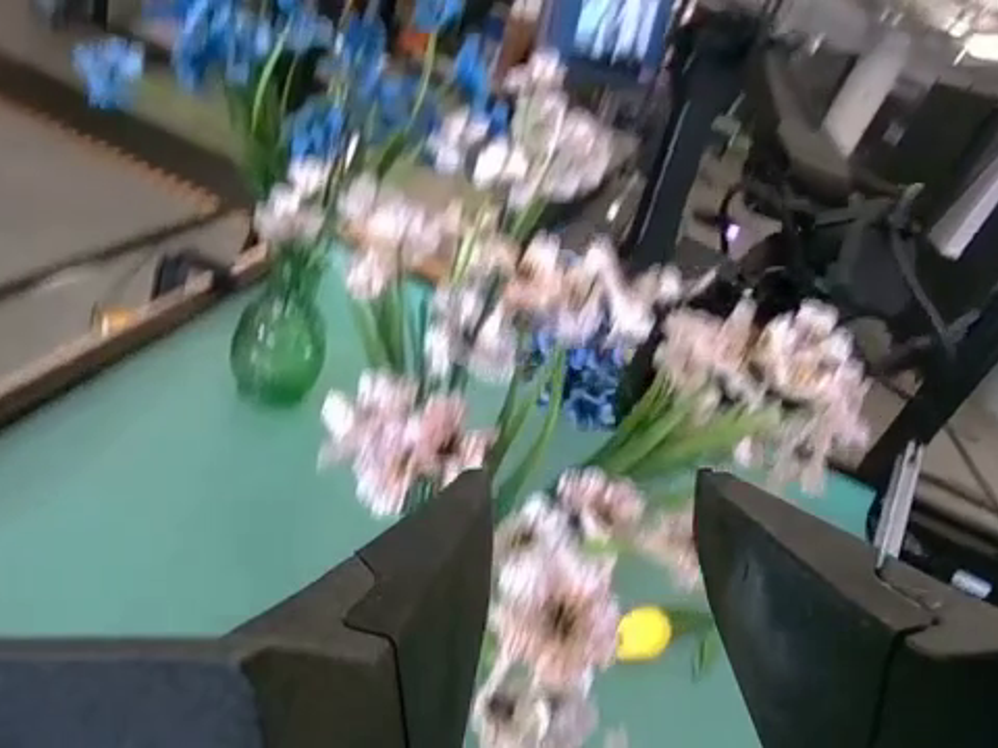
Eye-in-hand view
Q1. In the left-right direction, how far is the yellow tulip at <645, 624> from the fingers?
A1. 65 millimetres to the right.

Q2. Compute the distance along the gripper's forward axis from the finger tips to the yellow tulip at <645, 624>.
A2. 293 millimetres.

